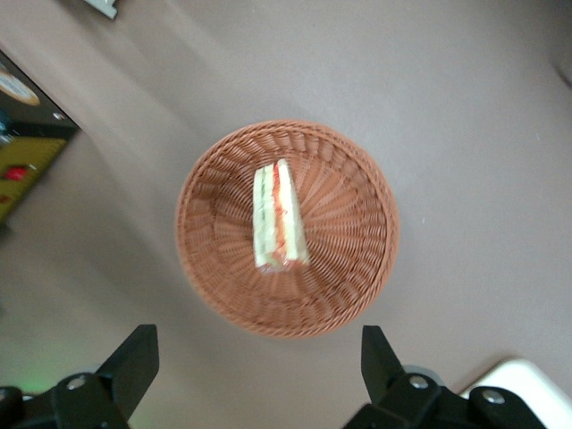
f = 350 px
Which way is the basket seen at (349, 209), left or right of the gripper jaws? Tell me briefly.

It's right for the basket.

how far ahead of the gripper tips is the basket along its axis
Tell me briefly.

Approx. 32.5 cm.

